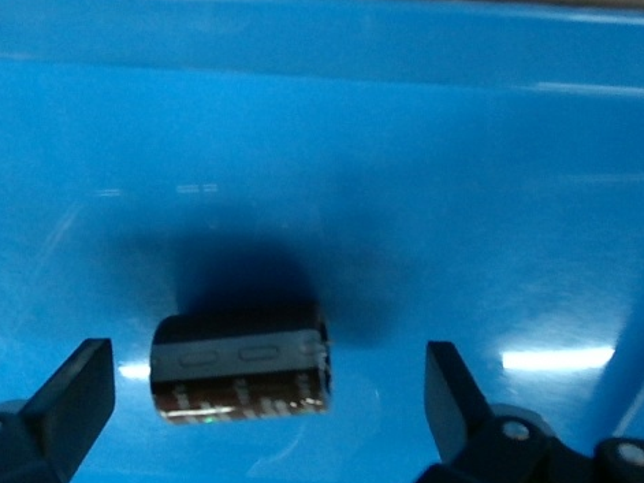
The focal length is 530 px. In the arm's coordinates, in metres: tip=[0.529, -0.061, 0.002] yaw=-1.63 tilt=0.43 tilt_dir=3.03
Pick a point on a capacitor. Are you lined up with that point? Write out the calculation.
Capacitor: pixel (244, 364)
Where the gripper would land: (269, 370)
Error right in the image ≈ -0.004 m
Error up in the image ≈ 0.021 m
Image right, in the arm's axes = (cos(yaw), sin(yaw)) = (cos(-1.63), sin(-1.63)) = (-0.059, -0.998)
Image up, in the arm's axes = (-sin(yaw), cos(yaw)) = (0.998, -0.059)
Move = error right × image right + error up × image up = -0.004 × (-0.059, -0.998) + 0.021 × (0.998, -0.059) = (0.021, 0.003) m
New position = tip + move = (0.529, -0.061) + (0.021, 0.003) = (0.550, -0.058) m
Length of the move = √(0.021² + 0.003²) = 0.021 m
Lined up (within 0.02 m)? 0.021 ≥ 0.02, so no
